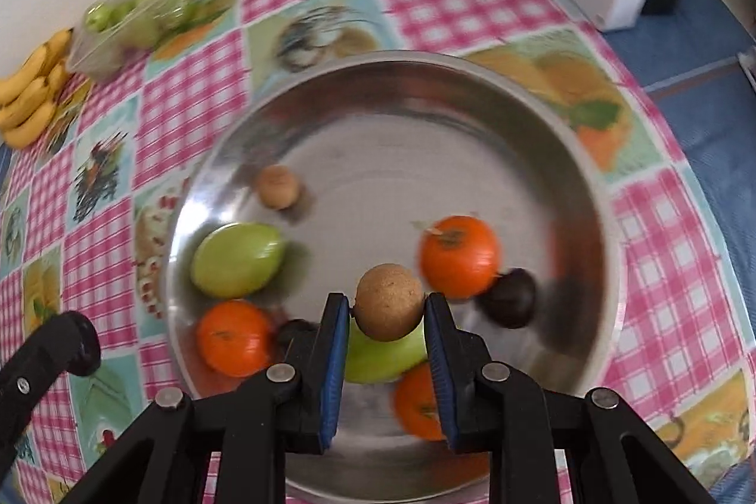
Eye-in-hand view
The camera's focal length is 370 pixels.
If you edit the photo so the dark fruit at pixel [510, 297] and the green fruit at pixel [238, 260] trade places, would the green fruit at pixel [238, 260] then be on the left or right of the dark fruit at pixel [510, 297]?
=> Right.
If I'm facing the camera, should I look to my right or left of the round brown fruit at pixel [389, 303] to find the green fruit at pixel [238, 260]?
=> Right.
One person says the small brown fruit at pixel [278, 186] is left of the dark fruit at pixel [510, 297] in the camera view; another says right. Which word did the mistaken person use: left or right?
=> Right.
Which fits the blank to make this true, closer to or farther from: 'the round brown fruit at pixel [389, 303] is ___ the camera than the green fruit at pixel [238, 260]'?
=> Closer to.
